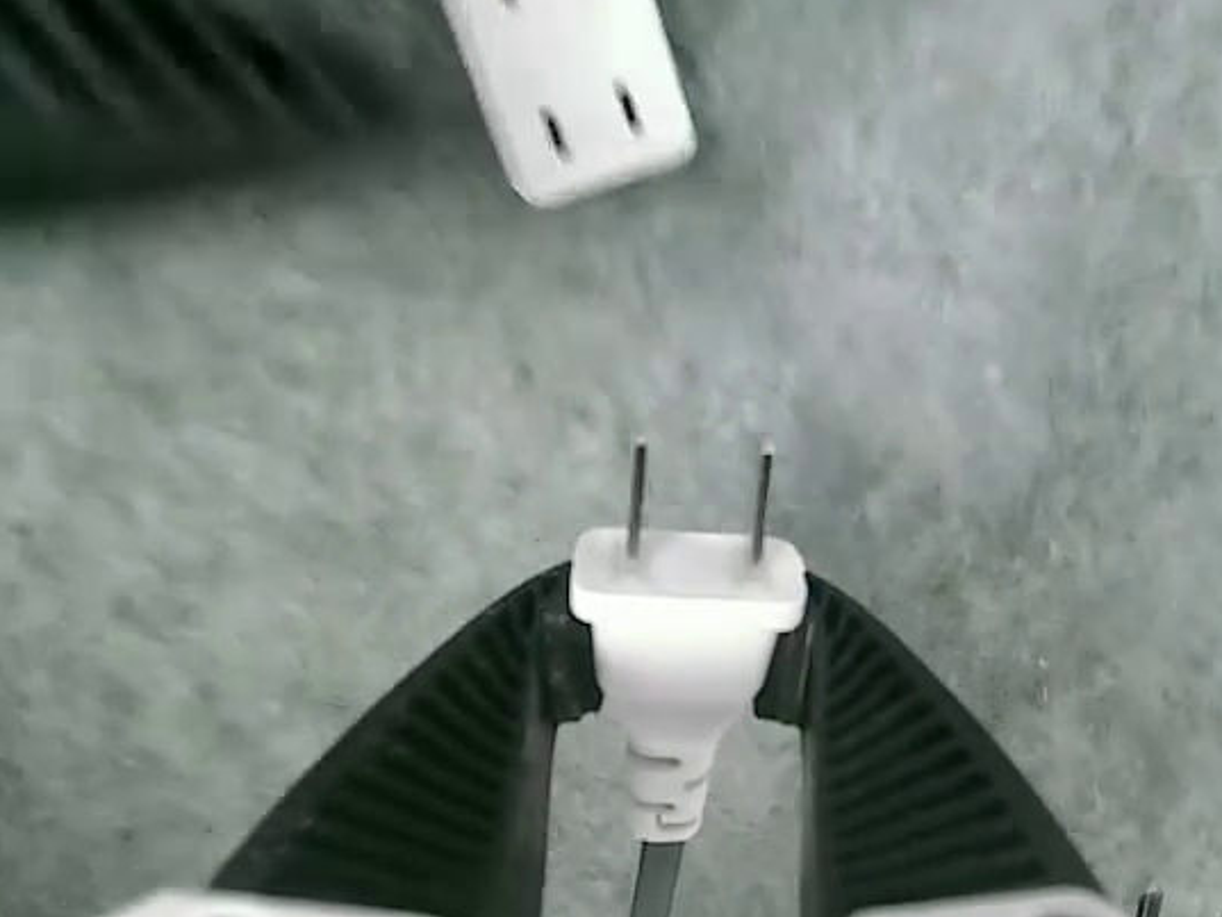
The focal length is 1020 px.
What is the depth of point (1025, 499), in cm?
21.5
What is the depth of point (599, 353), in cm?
18.9
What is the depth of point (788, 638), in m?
0.122
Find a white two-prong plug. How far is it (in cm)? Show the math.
Location: (688, 613)
Endpoints: (596, 660), (804, 602)
Span in pixels = √((804 - 596)² + (660 - 602)²) = 216 px
Actual span ≈ 2.6 cm
Depth = focal length · actual span / span in pixels = 1020 · 2.6 / 216 = 12.3 cm
